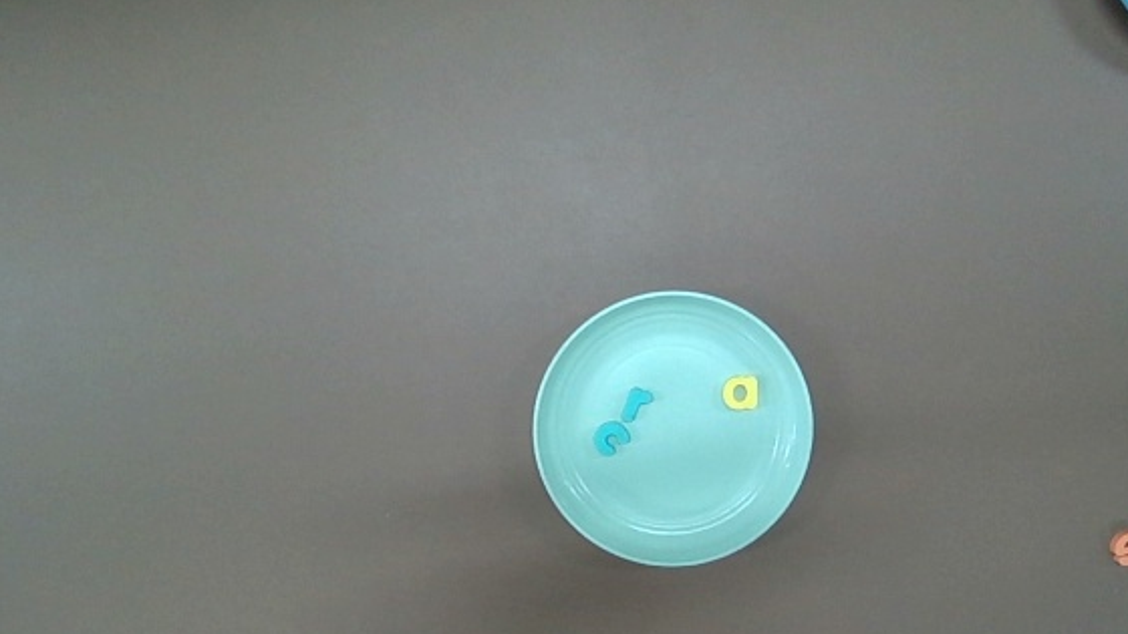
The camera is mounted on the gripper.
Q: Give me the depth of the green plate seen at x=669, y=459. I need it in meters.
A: It's about 0.57 meters away.
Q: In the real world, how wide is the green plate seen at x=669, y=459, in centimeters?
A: 20 centimeters or so.
